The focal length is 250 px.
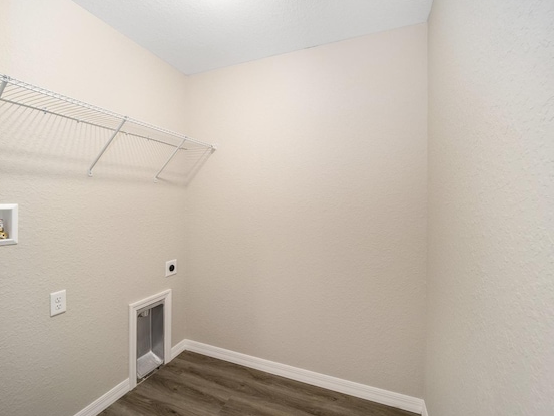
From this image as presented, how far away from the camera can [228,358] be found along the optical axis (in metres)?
2.06

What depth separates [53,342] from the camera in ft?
4.32

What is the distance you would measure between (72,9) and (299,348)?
2.56 meters

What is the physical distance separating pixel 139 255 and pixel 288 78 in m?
1.69

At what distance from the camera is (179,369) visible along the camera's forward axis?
1.94m

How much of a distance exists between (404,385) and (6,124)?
2.60m

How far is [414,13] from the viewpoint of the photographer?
1465 millimetres

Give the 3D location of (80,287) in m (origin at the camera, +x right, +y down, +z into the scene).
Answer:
(-1.15, 0.46, 1.44)

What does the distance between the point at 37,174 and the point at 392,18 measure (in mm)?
2155

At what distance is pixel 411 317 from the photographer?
1571 mm

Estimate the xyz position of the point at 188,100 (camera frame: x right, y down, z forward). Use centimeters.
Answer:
(-79, -95, 220)

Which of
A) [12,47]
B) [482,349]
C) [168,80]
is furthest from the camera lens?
[168,80]

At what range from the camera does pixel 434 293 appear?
4.36 ft

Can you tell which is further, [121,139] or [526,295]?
[121,139]

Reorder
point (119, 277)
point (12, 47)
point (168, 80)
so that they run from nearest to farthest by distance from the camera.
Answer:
1. point (12, 47)
2. point (119, 277)
3. point (168, 80)

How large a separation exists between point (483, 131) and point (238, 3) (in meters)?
1.41

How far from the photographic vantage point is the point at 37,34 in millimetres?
1229

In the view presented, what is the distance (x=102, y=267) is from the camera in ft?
5.07

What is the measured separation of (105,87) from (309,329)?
2.12 m

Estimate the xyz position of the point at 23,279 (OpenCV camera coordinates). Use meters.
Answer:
(-1.24, 0.35, 1.19)

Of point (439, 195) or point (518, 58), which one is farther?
point (439, 195)

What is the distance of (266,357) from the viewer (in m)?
1.95

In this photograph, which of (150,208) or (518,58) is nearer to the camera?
(518,58)
